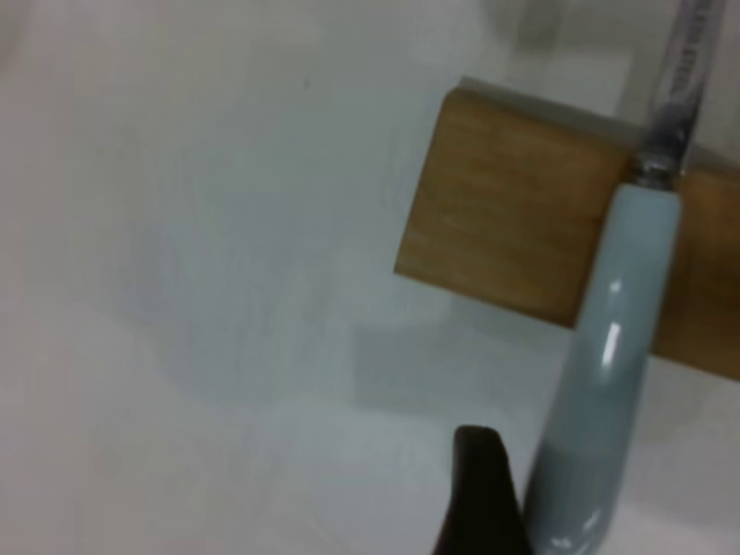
### which one is more distant the spoon @ (x=601, y=383) or the point at (x=445, y=26)
a. the spoon @ (x=601, y=383)
b. the point at (x=445, y=26)
b

### Report the depth value at the point at (x=334, y=248).
a. 0.17 m
b. 0.34 m
c. 0.08 m
a

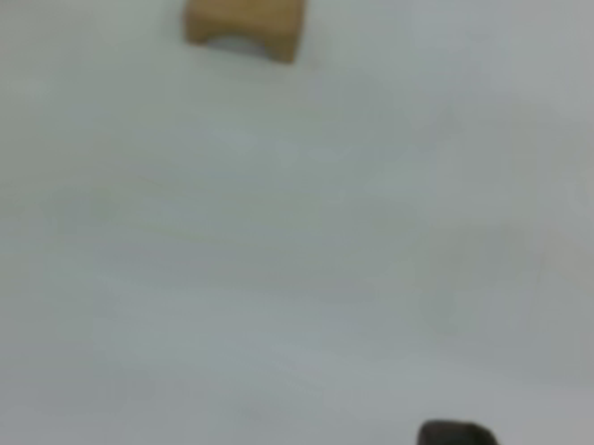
### which one is more distant the point at (x=253, y=444) or the point at (x=505, y=133)
a. the point at (x=505, y=133)
b. the point at (x=253, y=444)
a

### Report the depth value at the point at (x=283, y=406).
a. 0.24 m
b. 0.50 m
c. 0.12 m
b

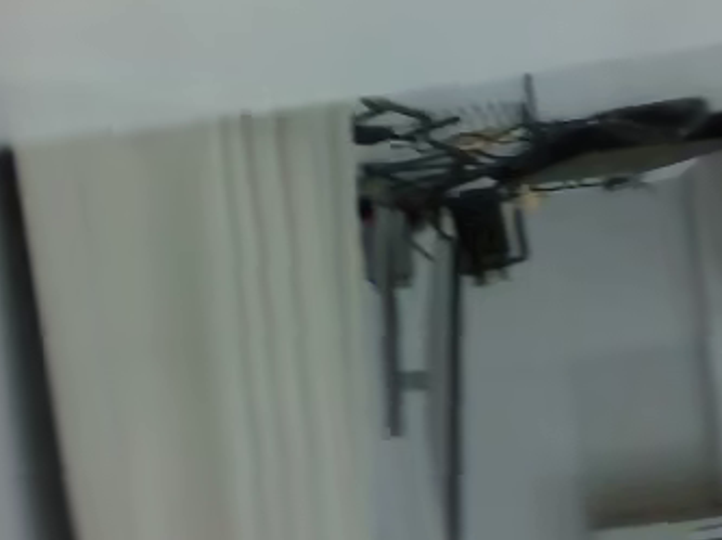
### which one is more distant the point at (x=408, y=432) or the point at (x=664, y=309)
a. the point at (x=408, y=432)
b. the point at (x=664, y=309)
b

### Report the depth value at the point at (x=22, y=324).
a. 0.55 m
b. 0.81 m
b

